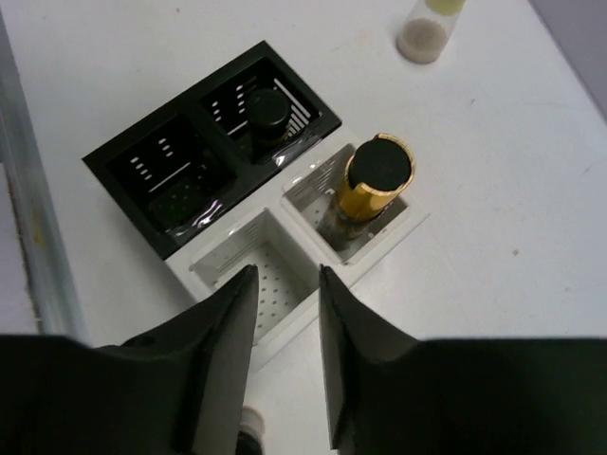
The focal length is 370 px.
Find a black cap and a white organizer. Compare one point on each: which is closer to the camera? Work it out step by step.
Black cap: pixel (268, 106), depth ~ 31.6 cm
White organizer: pixel (287, 291), depth ~ 38.2 cm
Depths: 31.6 < 38.2
Answer: black cap
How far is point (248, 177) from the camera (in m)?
0.300
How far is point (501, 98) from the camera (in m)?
0.499
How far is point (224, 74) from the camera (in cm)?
32.1
